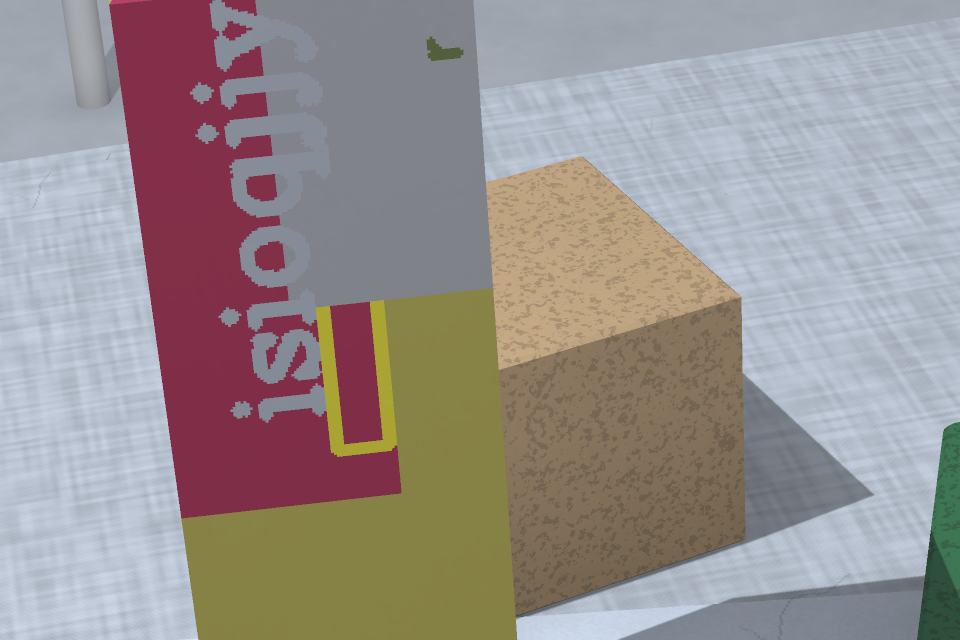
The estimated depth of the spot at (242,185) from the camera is 0.326 m.
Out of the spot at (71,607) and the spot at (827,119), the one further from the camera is the spot at (827,119).
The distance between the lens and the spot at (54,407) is 0.591 m.
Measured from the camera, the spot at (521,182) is 0.548 m away.
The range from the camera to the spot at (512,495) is 0.506 m.
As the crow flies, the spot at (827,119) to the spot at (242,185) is 0.373 m.
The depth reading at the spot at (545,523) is 0.512 m.
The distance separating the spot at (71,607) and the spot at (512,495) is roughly 0.088 m.
